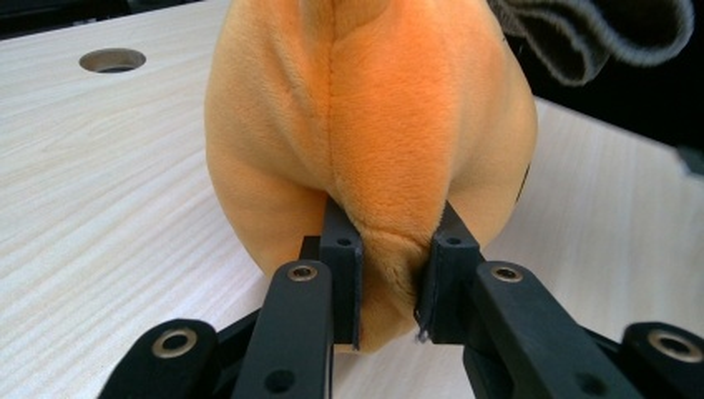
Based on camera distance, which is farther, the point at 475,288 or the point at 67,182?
the point at 67,182

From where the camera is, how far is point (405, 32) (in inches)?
2.78

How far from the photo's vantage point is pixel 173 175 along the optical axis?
0.217 metres

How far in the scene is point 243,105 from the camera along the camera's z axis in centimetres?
8.2

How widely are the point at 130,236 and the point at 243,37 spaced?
0.149m

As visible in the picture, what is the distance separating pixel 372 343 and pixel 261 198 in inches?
1.94

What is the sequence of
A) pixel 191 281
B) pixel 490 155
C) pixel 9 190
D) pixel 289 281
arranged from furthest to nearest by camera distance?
pixel 9 190
pixel 191 281
pixel 490 155
pixel 289 281

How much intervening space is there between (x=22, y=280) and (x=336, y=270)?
163 millimetres

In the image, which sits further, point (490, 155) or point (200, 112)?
point (200, 112)

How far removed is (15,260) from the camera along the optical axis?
0.535 feet

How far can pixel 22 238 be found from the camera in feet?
0.563

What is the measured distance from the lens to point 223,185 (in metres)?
0.098

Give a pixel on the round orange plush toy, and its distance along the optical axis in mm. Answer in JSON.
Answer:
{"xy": [366, 125], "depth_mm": 74}

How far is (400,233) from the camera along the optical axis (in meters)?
0.081

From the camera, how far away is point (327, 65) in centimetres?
7.4

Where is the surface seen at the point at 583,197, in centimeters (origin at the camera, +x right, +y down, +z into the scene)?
(17.0, -0.2, 26.3)

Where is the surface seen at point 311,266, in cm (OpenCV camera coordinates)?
(-0.8, 1.4, 7.4)

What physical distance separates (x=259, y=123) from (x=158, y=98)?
23.7 centimetres
